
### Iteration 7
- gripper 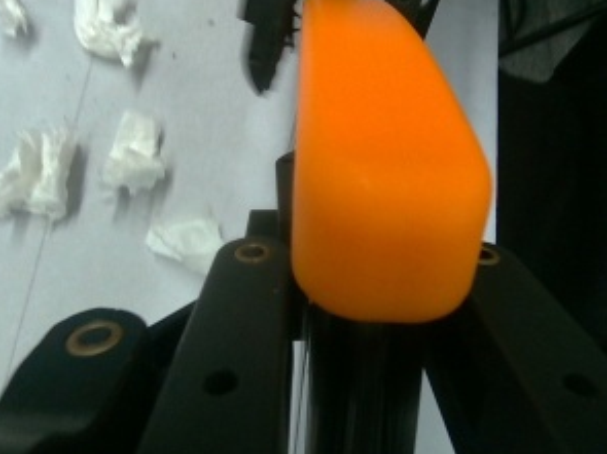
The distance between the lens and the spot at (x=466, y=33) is 0.245 m.
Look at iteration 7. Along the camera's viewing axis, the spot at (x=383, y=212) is 0.063 m out.

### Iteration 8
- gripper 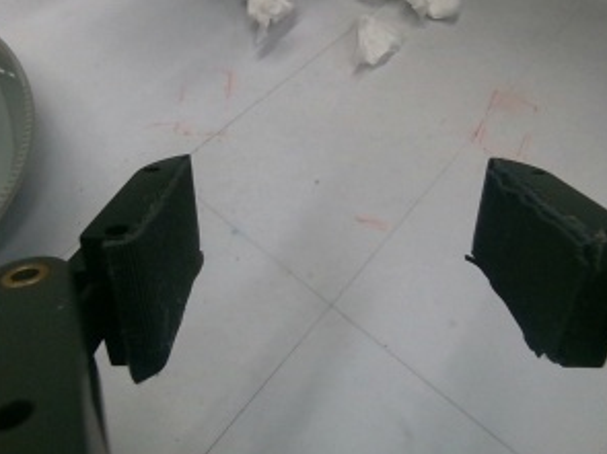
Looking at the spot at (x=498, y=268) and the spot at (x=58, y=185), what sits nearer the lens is the spot at (x=498, y=268).
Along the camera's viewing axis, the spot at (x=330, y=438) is 0.150 m out.
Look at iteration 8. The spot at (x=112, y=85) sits 0.223 m from the camera.
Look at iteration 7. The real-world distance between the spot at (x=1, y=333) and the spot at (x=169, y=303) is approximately 0.063 m.
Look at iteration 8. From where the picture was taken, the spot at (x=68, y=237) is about 0.181 m away.
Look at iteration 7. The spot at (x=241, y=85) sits 0.212 m from the camera.
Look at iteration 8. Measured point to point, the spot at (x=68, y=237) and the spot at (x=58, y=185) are 0.027 m apart.
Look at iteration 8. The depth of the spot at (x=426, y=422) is 0.155 m.
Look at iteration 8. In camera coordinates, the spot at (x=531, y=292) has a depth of 0.089 m.
